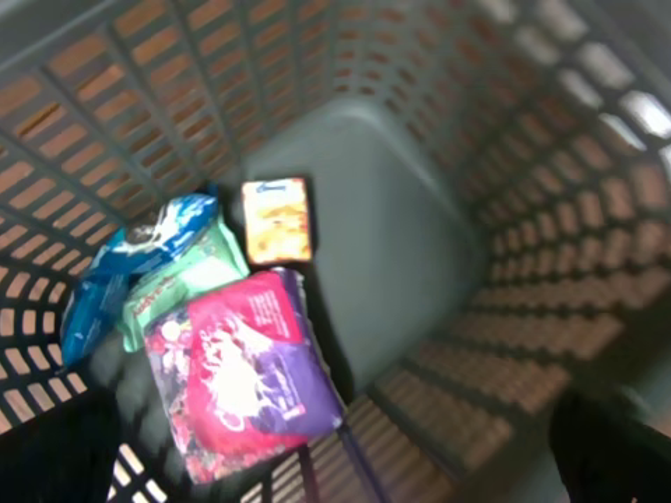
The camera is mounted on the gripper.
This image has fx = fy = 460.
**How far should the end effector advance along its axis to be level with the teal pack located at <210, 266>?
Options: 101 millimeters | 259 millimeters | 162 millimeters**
259 millimeters

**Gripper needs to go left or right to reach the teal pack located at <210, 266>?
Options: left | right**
left

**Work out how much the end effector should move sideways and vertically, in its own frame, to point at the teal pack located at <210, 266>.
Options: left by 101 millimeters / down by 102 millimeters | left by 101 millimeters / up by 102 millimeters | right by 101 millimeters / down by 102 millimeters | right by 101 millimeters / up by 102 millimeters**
left by 101 millimeters / down by 102 millimeters

